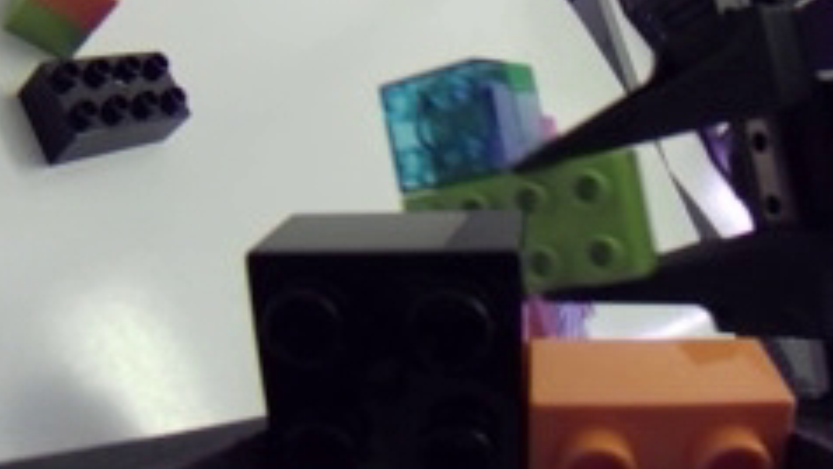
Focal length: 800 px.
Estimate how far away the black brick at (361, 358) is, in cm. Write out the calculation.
Real size ≈ 3.3 cm
Endpoints: (260, 358), (526, 358)
Size in pixels = 526 - 260 = 266 px
Depth = focal length · real size / size in pixels = 800 · 3.3 / 266 = 9.9 cm
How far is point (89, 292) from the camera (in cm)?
23.2
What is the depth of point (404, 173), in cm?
21.1
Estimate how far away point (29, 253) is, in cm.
21.7
